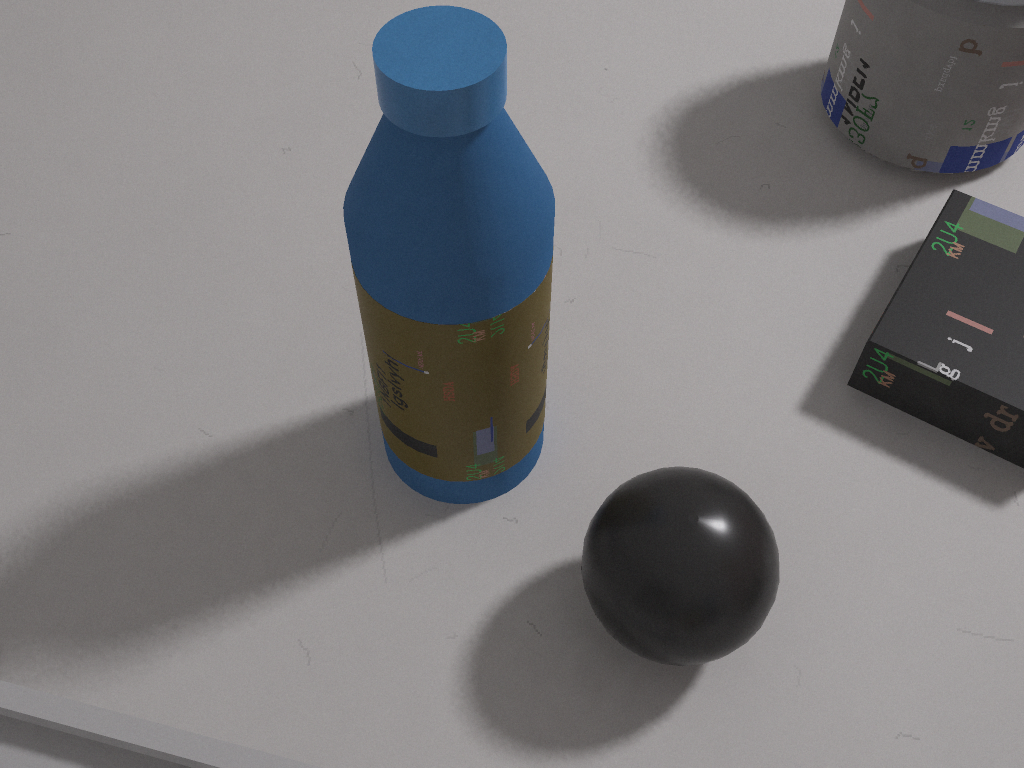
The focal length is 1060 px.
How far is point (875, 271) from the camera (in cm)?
41.0
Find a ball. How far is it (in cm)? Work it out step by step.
Pixel: (680, 566)
Opposite edges: (632, 479), (729, 653)
Span in pixels = sqrt((729 - 632)**2 + (653 - 479)**2) = 199 px
Physical span ~ 5.4 cm
Depth = focal length * physical span / span in pixels = 1060 * 5.4 / 199 = 28.8 cm
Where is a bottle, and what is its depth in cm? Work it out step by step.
Pixel: (452, 260)
Opposite edges: (350, 254), (552, 254)
Span in pixels = 552 - 350 = 202 px
Physical span ~ 5.2 cm
Depth = focal length * physical span / span in pixels = 1060 * 5.2 / 202 = 27.3 cm
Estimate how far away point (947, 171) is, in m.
0.432
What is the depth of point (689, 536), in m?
0.281
